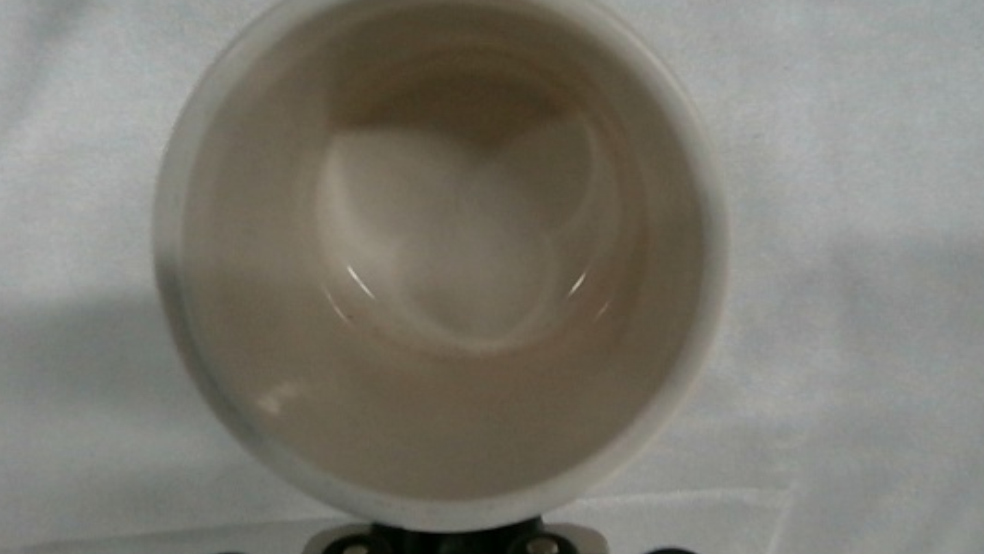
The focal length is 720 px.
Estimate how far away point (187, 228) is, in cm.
13.3
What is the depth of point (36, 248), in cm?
21.7
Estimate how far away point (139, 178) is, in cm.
21.7
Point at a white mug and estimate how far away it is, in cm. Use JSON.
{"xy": [442, 226], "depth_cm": 18.7}
